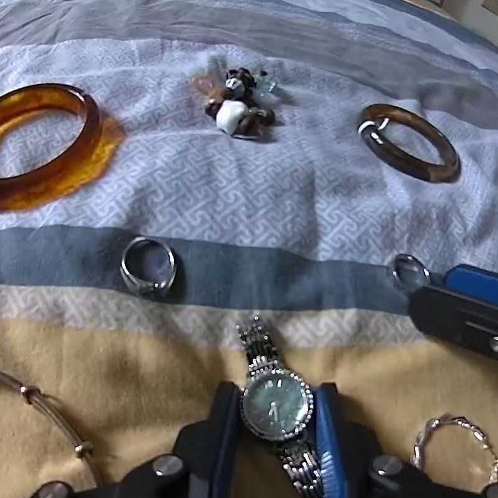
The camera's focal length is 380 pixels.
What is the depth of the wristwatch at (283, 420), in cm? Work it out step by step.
Actual size ≈ 1.9 cm
Edge pixels: (260, 438), (313, 399)
Size in pixels = sqrt((313 - 260)^2 + (438 - 399)^2) = 66 px
Depth = focal length * actual size / size in pixels = 380 * 1.9 / 66 = 10.9 cm
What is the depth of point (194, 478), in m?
0.076
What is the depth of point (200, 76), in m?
0.195
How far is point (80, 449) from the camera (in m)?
0.083
